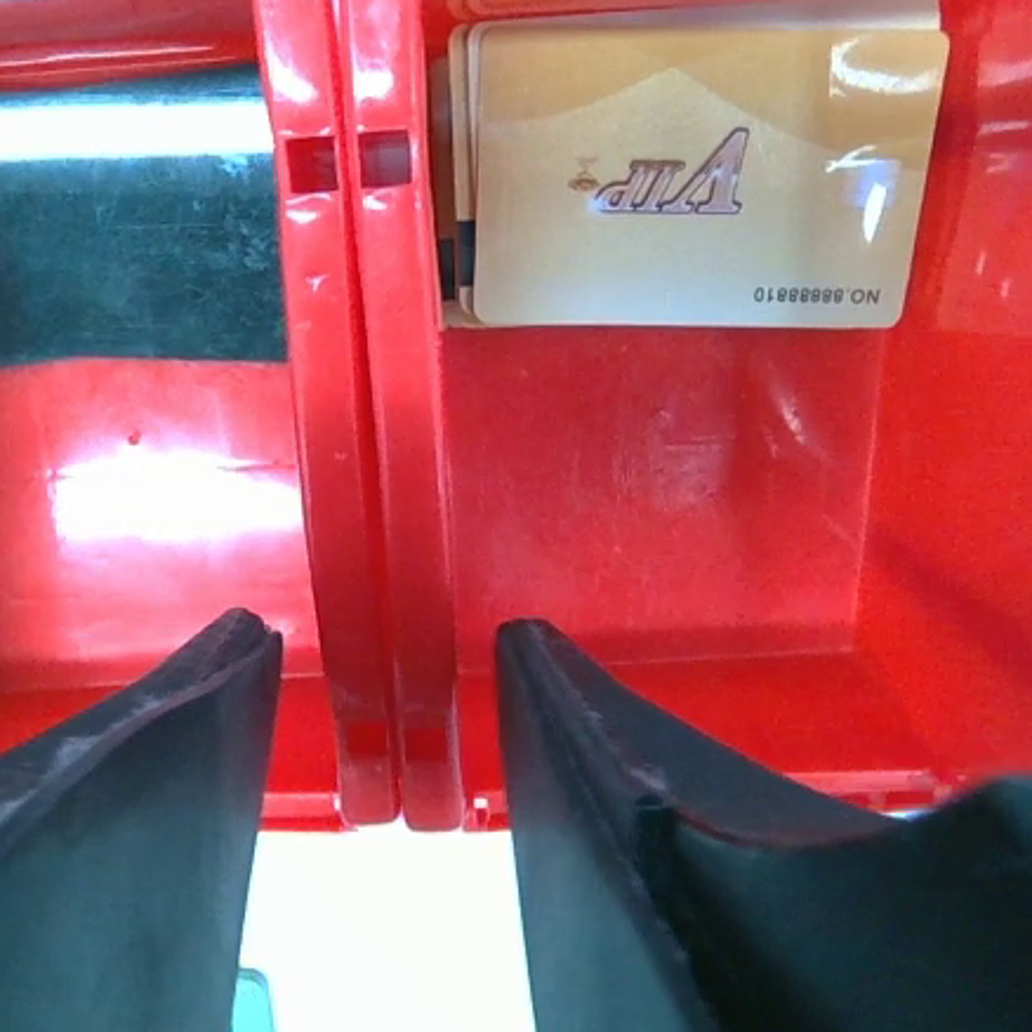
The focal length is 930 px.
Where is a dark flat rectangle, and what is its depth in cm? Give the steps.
Position in the image: (78, 225)
Edge pixels: (62, 90), (86, 357)
Size in pixels = sqrt((86 - 62)**2 + (357 - 90)**2) = 268 px
Actual size ~ 5.2 cm
Depth = focal length * actual size / size in pixels = 930 * 5.2 / 268 = 18.0 cm
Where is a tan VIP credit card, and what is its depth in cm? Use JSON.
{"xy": [700, 180], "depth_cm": 17.1}
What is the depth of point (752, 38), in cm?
16.3
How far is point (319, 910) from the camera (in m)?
0.264
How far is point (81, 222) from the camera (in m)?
0.184
